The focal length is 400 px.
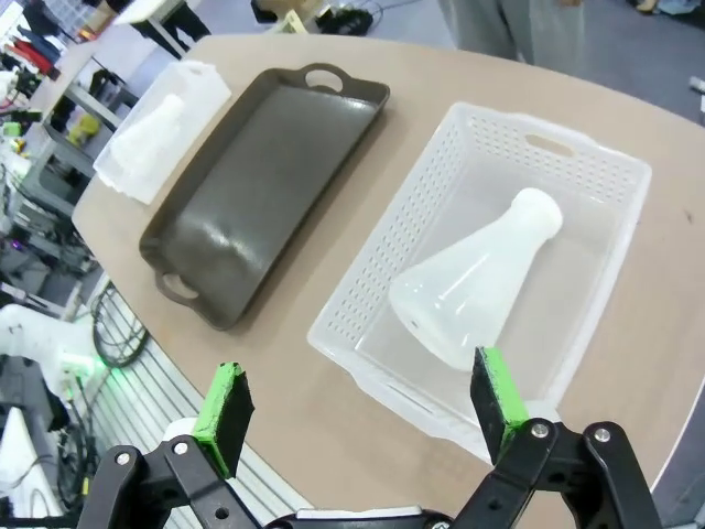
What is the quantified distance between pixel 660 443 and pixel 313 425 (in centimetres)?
34.8

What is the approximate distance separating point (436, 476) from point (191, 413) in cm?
48.6

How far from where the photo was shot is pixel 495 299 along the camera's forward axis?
12.24 inches

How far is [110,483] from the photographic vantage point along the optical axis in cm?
7.2

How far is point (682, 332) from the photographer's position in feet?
0.935

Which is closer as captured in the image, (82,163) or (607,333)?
(607,333)

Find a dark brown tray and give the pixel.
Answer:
(259,183)

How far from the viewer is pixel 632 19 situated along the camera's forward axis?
1.377 meters

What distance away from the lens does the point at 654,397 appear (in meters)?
0.279

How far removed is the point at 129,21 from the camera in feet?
4.989

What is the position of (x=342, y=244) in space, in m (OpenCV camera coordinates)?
(-0.014, -0.035, 0.471)

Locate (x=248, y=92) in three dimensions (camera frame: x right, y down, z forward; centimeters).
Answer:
(-18.2, -31.3, 62.8)

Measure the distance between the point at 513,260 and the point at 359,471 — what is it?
0.248m

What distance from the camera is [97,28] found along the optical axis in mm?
5684

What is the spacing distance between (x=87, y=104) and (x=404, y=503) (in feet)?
8.361

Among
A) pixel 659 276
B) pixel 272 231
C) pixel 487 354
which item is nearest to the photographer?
pixel 487 354

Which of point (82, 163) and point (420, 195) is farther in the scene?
point (82, 163)

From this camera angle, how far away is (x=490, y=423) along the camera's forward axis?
107 millimetres
